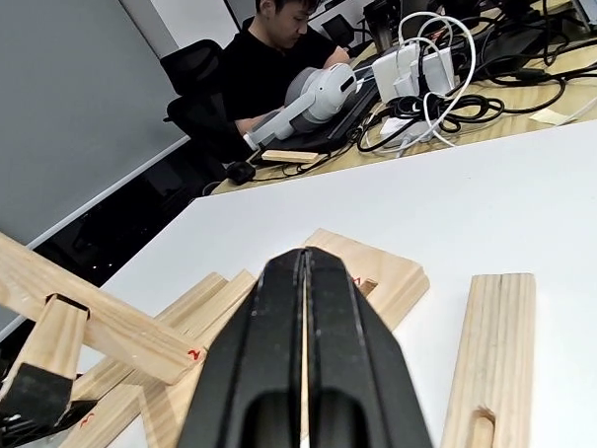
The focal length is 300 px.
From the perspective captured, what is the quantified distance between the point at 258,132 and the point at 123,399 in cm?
59.2

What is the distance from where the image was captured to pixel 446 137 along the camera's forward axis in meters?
0.440

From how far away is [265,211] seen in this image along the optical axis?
1.653 ft

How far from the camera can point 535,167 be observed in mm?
291

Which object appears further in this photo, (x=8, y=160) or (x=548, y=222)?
(x=8, y=160)

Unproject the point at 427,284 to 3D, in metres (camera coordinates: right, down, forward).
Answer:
(0.105, 0.049, 0.239)

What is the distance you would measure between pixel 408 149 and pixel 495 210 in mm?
222

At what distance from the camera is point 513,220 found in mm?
255

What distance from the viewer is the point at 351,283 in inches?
2.93

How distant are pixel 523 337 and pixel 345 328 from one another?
0.524 ft

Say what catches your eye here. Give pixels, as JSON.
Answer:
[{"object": "black office chair", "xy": [201, 65]}, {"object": "grey wall panel", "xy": [78, 100]}]

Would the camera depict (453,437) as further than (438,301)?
No

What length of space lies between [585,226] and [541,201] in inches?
1.70

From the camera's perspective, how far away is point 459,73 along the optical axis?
0.557 m

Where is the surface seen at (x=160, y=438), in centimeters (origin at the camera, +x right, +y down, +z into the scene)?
(-11.2, 17.3, 23.6)

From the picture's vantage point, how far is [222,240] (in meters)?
0.498

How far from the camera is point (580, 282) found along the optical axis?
0.190 m

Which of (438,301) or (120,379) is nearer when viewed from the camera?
(438,301)
